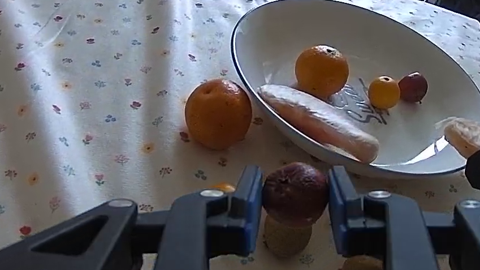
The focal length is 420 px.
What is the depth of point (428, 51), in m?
0.37
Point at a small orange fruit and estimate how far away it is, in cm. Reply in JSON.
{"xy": [218, 105], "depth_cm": 24.2}
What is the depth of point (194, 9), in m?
0.38
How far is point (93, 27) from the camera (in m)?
0.32
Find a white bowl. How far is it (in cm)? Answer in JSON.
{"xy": [272, 34], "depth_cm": 33.8}
